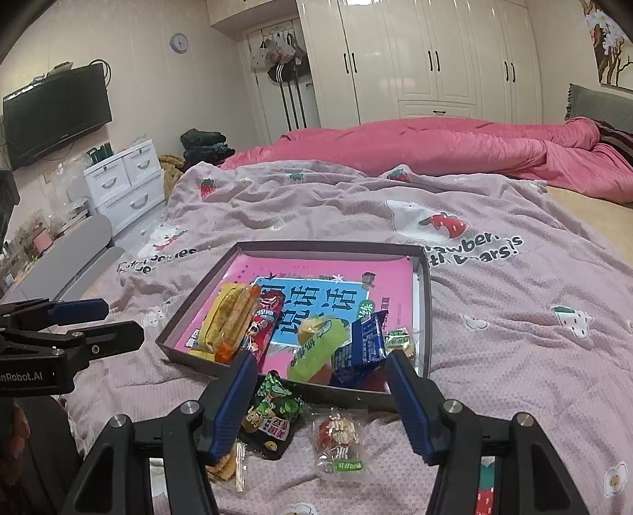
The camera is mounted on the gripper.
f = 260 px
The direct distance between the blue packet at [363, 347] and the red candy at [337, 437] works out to 8.1 cm.
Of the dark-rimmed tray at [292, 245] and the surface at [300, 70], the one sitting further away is the surface at [300, 70].
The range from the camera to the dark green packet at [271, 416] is 18.5 cm.
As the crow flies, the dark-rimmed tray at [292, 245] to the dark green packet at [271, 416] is 27.5 cm.
